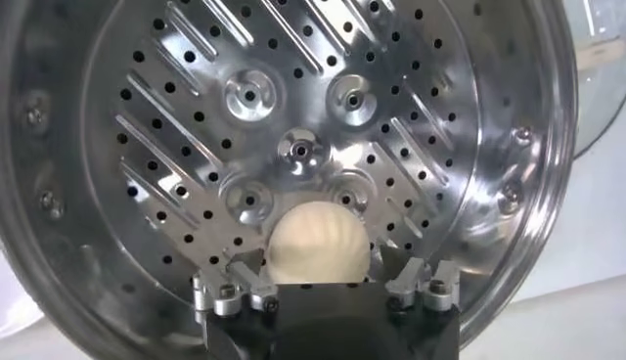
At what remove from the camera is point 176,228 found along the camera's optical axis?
223 millimetres

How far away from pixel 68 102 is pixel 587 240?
2.063 feet

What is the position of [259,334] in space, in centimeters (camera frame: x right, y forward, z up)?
(-2.2, 12.4, -5.8)

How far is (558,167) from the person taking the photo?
0.621ft

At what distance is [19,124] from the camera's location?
14.4 cm

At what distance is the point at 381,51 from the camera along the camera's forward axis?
0.729 ft

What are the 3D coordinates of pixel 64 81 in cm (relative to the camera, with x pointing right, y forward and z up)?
(-13.4, 17.1, 5.4)

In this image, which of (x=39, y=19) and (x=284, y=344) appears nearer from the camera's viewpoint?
(x=284, y=344)

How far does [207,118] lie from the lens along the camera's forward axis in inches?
8.35

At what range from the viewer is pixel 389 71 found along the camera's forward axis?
0.227m

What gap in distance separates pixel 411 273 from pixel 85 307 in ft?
0.557

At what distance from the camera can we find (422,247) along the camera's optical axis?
0.258m

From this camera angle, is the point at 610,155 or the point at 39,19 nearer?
the point at 39,19

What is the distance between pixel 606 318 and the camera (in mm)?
491

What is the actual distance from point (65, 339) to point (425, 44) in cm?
48.1

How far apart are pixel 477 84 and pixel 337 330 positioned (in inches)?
7.93

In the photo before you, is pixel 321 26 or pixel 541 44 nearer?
pixel 541 44
